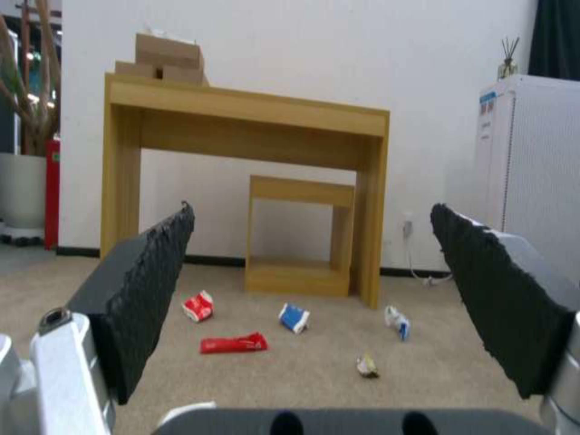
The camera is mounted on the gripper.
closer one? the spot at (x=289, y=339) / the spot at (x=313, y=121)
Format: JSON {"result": "spot at (x=289, y=339)"}
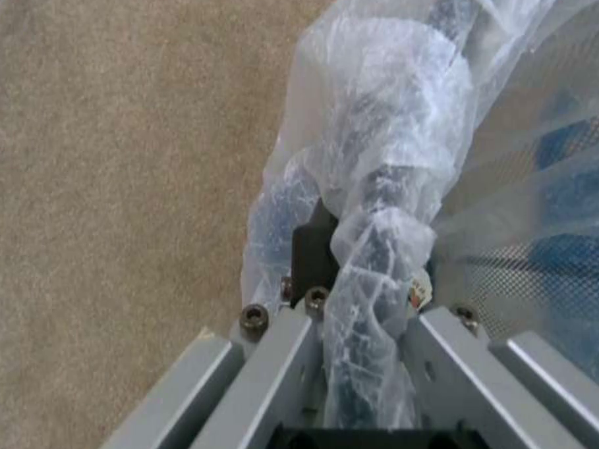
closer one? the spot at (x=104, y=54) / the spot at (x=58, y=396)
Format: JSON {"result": "spot at (x=58, y=396)"}
